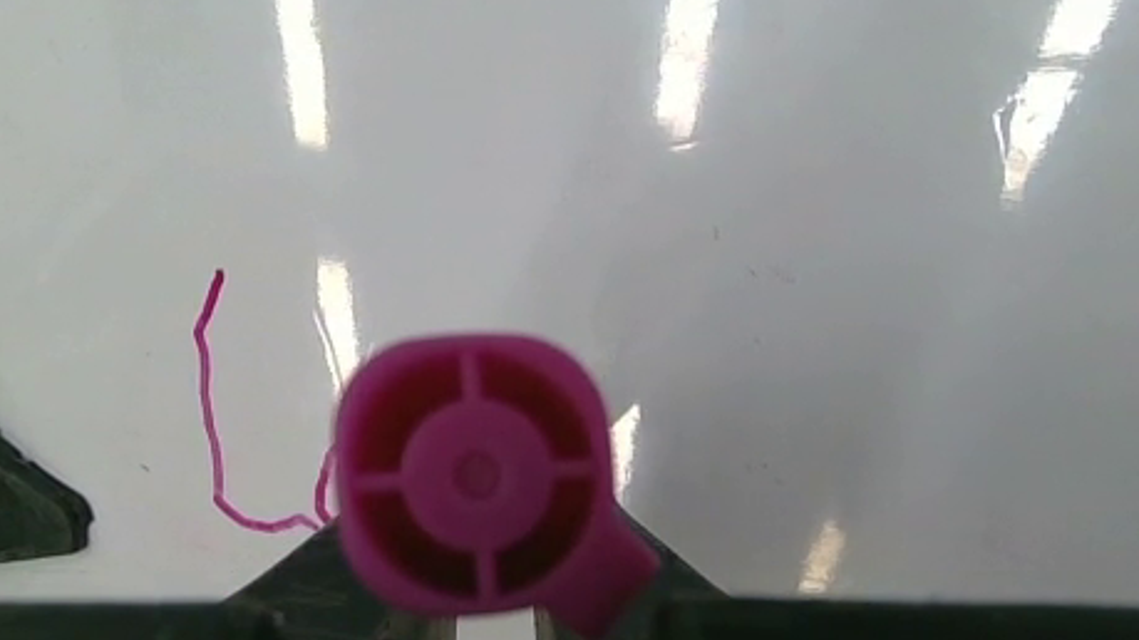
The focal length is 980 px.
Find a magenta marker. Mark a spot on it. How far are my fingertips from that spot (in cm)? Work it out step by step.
Where the fingertips would meet: at (496, 448), depth ≈ 14.9 cm
Magenta marker: at (475, 487), depth ≈ 6.5 cm
Ahead = object depth - fingertip depth = 6.5 - 14.9 = -8.4 cm
Right of the fingertips ≈ 0.0 cm
Down from the fingertips ≈ -0.8 cm
Distance = √(ahead² + right² + down²) = √((-8.4)² + 0.0² + (-0.8)²) = 8.4 cm
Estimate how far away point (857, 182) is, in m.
0.171
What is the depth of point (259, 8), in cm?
20.6
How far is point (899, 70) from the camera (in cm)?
16.6
